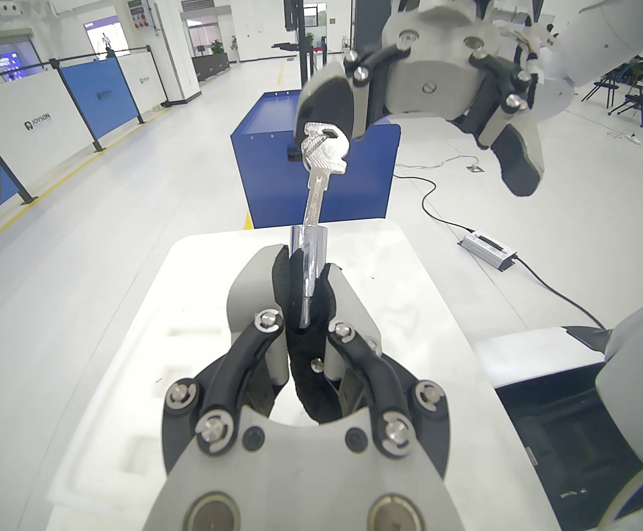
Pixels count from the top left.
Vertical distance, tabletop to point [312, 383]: 25.3 centimetres
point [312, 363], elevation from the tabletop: 26.0 centimetres
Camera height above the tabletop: 36.5 centimetres
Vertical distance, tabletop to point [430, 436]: 28.9 centimetres
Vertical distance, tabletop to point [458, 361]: 0.0 centimetres
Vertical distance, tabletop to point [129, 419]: 2.4 centimetres
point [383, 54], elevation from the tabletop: 36.2 centimetres
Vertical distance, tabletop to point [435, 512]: 29.3 centimetres
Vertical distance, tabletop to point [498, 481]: 0.0 centimetres
